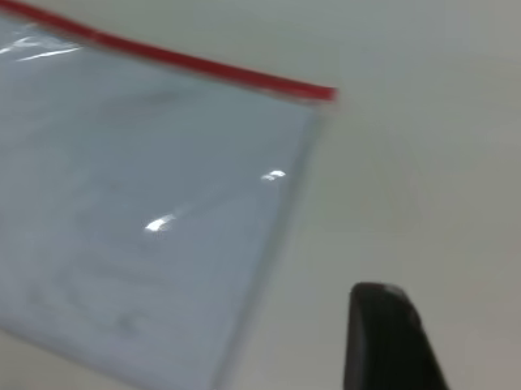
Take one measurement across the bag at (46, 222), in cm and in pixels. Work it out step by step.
True size ≈ 23.2 cm
Edges: (6, 330), (116, 37)
Size in pixels = √((116 - 6)² + (330 - 37)²) = 313 px
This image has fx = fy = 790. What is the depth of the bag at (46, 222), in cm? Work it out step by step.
Distance = focal length · true size / size in pixels = 790 · 23.2 / 313 = 58.6 cm
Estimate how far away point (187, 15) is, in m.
0.62
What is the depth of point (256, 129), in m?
0.56
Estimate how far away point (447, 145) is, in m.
0.53
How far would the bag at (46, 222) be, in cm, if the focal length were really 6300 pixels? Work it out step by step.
Distance = focal length · true size / size in pixels = 6300 · 23.2 / 313 = 467.0 cm
